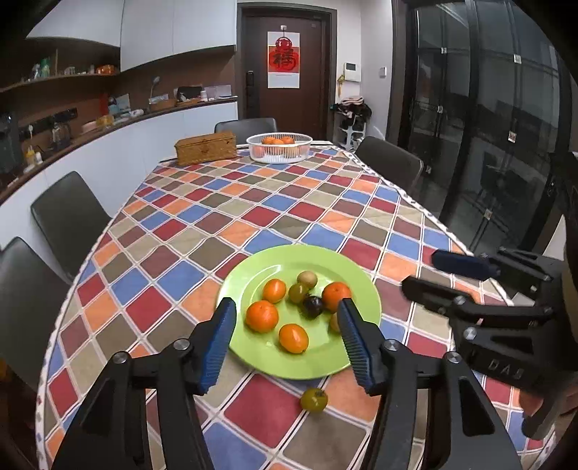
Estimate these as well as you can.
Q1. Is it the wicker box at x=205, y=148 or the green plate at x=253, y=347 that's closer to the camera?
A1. the green plate

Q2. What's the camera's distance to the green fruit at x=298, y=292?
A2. about 11.3 in

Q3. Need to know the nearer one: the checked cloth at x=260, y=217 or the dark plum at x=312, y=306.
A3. the dark plum

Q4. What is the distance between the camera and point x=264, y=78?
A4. about 69.2 in

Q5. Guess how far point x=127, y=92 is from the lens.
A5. about 51.4 in

